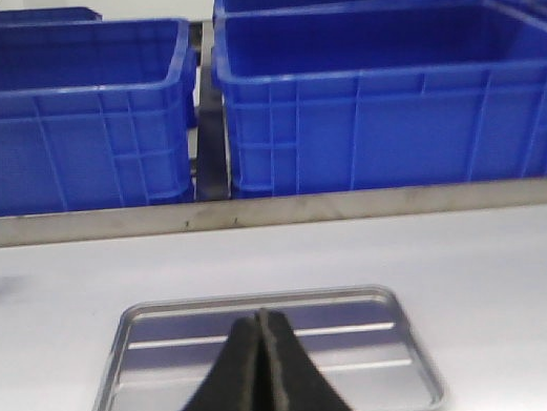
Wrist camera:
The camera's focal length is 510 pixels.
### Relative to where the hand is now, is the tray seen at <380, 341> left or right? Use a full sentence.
To line up with the tray seen at <380, 341>, the gripper must shift right.

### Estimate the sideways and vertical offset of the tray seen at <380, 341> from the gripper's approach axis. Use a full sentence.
In the tool frame, pointing the fingers straight at the tray seen at <380, 341> calls for a shift of 9.5 centimetres right and 15.6 centimetres down.

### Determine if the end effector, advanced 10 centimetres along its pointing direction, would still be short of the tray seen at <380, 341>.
Yes

